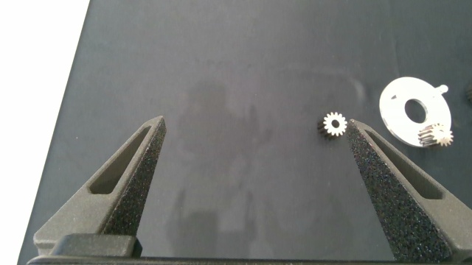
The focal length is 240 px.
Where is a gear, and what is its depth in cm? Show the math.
Pixel: (333, 124)
Edges: (323, 135), (342, 116)
Apparent size = sqrt((342 - 323)^2 + (135 - 116)^2) = 27 px
True size: about 4.6 cm
Depth = focal length * true size / apparent size = 240 * 4.6 / 27 = 40.9 cm
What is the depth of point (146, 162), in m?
0.10
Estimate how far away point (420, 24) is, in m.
0.52
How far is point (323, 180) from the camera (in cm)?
39.9
